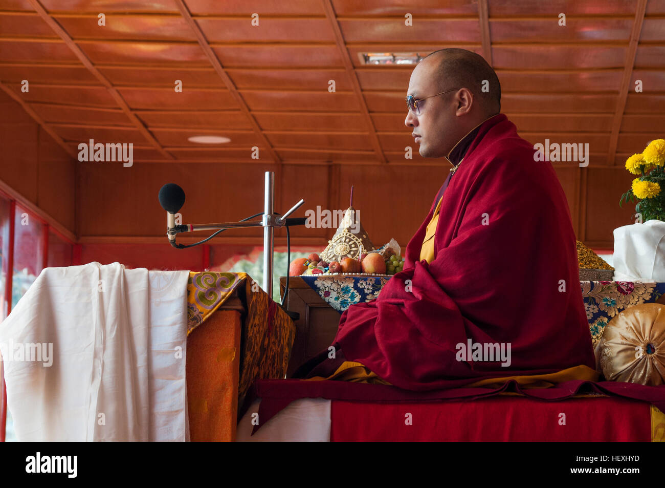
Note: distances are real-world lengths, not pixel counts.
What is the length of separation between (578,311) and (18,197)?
7.44 m

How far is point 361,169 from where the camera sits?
9867mm

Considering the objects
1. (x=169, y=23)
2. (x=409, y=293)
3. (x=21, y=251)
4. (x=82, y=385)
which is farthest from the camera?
(x=21, y=251)

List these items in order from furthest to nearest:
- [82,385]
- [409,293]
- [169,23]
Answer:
1. [169,23]
2. [409,293]
3. [82,385]

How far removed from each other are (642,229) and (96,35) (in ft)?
18.9

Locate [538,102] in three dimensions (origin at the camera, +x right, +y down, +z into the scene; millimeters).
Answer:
(2213, -1517, 7910)

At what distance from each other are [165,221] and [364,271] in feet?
23.8

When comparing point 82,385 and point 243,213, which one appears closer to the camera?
point 82,385

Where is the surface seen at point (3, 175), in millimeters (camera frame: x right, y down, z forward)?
(-3585, -741, 8016)

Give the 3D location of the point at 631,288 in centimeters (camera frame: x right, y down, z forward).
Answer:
(113, 17, 278)

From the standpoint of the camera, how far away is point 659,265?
122 inches

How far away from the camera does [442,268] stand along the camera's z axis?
2145 millimetres

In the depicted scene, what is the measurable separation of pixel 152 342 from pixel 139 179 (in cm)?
849

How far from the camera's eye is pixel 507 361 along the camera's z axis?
206 cm

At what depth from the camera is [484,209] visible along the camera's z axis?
2188 mm

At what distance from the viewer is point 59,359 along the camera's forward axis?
178cm

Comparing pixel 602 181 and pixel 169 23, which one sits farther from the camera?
pixel 602 181

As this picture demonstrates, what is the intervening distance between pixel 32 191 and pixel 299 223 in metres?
6.77

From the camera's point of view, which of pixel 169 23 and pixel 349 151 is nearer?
pixel 169 23

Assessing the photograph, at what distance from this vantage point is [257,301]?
6.66 ft

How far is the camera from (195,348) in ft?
6.14

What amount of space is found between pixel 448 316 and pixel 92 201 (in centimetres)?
874

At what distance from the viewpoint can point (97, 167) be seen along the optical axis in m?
10.1
